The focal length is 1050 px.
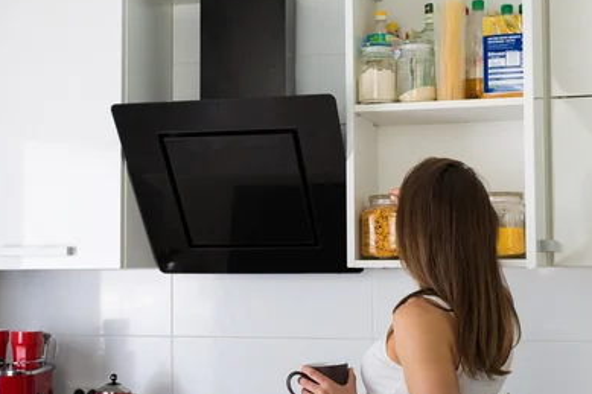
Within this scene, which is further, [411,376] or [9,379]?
[9,379]

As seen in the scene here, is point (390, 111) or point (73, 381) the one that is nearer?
point (390, 111)

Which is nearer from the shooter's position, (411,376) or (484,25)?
(411,376)

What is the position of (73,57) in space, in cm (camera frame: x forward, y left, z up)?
(258, 54, 34)

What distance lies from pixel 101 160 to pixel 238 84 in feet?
1.25

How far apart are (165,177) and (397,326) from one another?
97 cm

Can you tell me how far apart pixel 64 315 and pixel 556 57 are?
149cm

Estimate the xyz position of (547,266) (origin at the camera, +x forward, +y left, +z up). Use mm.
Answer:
(2370, -566, -158)

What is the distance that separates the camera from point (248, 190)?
2537mm

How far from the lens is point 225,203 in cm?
257

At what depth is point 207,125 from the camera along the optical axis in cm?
248

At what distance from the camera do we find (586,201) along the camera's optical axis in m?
2.26

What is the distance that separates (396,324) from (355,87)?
80 cm

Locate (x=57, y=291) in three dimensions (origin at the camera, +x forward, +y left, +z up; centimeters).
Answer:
(292, 66, -26)

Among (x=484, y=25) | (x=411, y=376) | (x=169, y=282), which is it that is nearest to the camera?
(x=411, y=376)

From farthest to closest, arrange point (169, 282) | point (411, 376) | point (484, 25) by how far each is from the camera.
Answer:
point (169, 282)
point (484, 25)
point (411, 376)

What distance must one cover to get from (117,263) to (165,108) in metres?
0.39

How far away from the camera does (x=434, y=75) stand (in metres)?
2.41

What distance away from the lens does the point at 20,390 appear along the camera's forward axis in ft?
8.60

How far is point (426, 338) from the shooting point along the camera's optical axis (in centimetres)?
172

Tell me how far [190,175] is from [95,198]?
24cm

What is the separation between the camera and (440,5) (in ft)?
7.79

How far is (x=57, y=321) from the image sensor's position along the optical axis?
9.56ft
